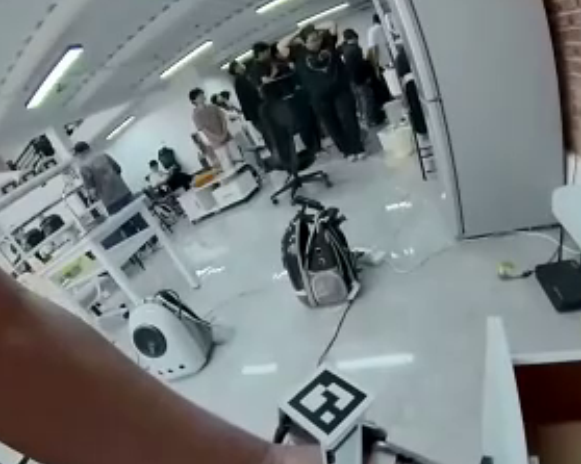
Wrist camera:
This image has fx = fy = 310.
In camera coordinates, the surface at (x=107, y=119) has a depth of 685 centimeters.
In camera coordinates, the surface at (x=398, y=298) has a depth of 134 centimeters.
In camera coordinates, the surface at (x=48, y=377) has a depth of 16 centimeters.
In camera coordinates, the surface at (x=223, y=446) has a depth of 19 centimeters.
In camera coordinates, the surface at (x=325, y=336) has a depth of 131 centimeters.
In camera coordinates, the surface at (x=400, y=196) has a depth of 239 centimeters.
